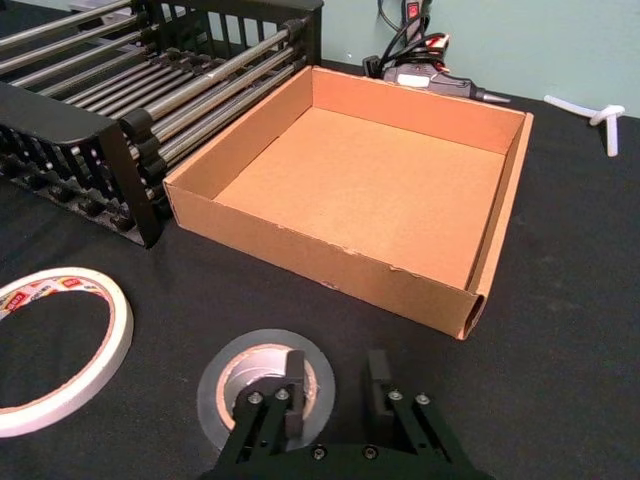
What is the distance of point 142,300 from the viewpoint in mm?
232

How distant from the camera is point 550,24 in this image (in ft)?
1.177

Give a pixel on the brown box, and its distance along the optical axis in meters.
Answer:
(331,263), 0.222 meters

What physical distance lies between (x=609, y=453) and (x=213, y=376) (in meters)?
0.183

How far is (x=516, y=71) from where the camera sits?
0.398 meters

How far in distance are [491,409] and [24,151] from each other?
35.4 centimetres

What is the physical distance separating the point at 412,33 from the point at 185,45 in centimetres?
25.3

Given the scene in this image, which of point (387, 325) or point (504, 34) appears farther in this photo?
point (504, 34)

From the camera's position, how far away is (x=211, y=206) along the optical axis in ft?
0.788

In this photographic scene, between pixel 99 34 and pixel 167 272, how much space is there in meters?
0.287

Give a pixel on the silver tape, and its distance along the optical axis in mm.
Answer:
(212, 393), 183 mm

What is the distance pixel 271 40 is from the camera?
0.315 m

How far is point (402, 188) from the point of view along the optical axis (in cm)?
30.3

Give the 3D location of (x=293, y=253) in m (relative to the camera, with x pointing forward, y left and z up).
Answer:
(0.233, 0.017, -0.004)

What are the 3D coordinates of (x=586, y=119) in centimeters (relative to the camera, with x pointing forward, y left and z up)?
(37.9, -25.6, 12.3)

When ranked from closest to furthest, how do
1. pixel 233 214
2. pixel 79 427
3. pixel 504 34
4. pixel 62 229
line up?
pixel 79 427
pixel 233 214
pixel 62 229
pixel 504 34

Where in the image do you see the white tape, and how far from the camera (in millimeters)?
[59,344], 212 millimeters

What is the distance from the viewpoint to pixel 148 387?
19.5 cm

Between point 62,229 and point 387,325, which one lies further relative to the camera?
point 62,229

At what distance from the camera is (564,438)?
17.8cm
